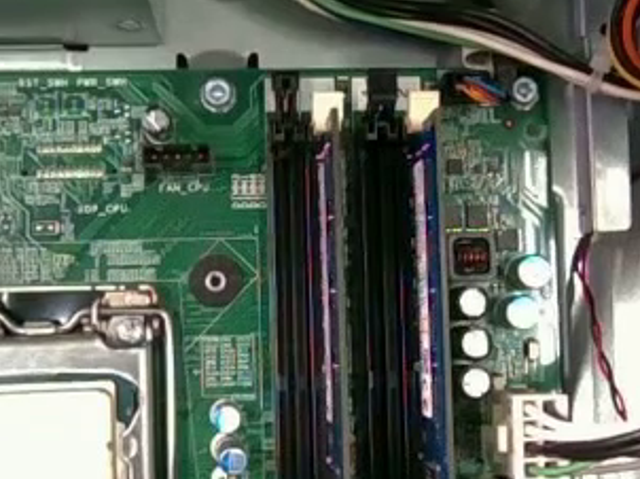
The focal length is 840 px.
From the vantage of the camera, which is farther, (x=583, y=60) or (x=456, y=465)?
(x=583, y=60)

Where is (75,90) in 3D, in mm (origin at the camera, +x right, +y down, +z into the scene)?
(-57, -34, 195)

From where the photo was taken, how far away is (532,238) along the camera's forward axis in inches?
7.84

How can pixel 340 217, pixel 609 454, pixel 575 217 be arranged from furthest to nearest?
pixel 575 217, pixel 340 217, pixel 609 454

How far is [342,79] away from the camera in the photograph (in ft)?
0.657

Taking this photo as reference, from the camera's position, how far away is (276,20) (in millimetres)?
210

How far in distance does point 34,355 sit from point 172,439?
0.117 feet

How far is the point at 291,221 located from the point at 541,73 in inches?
2.79

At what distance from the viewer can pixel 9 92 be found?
19.4 cm

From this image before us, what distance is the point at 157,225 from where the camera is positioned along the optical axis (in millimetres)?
193

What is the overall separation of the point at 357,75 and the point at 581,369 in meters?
0.091

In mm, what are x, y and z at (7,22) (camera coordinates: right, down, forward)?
(-70, -48, 187)

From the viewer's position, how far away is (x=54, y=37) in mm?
196

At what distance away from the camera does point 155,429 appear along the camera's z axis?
0.608 feet

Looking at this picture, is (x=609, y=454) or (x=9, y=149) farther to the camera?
(x=9, y=149)

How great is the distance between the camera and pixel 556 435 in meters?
0.167

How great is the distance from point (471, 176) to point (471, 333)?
0.127 feet

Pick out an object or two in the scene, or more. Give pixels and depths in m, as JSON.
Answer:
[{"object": "processor socket", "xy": [43, 465], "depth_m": 0.180}]
